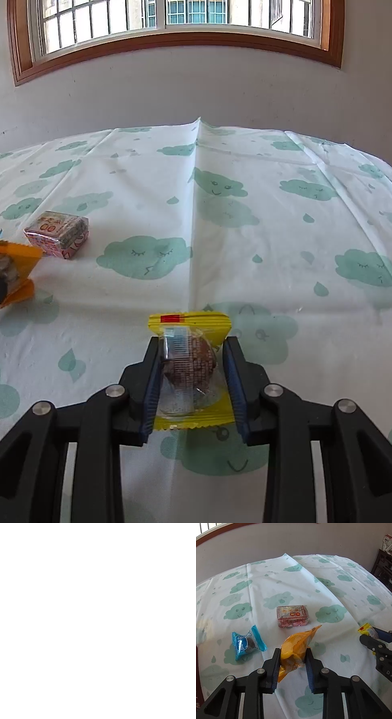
How far are the cloud-print tablecloth @ (327,591) and the blue wrapped candy @ (248,642) from each other?
A: 8.0 inches B: 3.8 inches
A
what is distance between point (256,588) and the red-patterned block snack @ (293,615)
A: 2.8 inches B: 1.4 inches C: 5.7 inches D: 11.5 inches
C
Say how far point (264,584) is from the orange snack packet @ (296,647).
A: 18.4 inches B: 3.9 inches C: 8.4 inches D: 1.8 inches
C
Tell me the distance from the viewpoint to point (363,587).
A: 4.2 inches B: 6.8 inches C: 11.0 inches D: 2.6 inches
C
